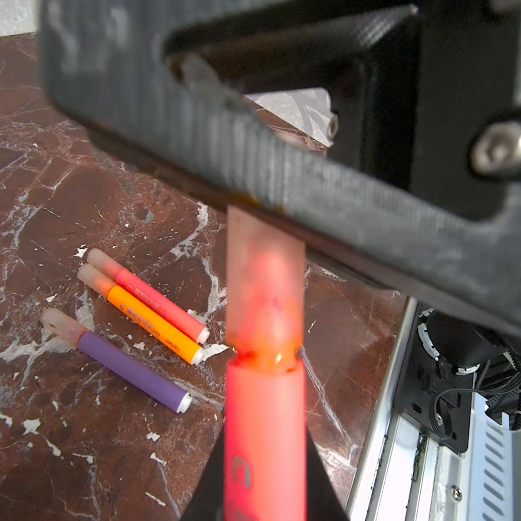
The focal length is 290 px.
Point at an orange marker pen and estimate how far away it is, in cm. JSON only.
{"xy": [144, 317], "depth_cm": 25.3}
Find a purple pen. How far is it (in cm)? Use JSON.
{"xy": [61, 324], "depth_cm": 23.3}
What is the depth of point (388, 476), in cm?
24.3
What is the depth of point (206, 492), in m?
0.06
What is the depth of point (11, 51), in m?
0.44
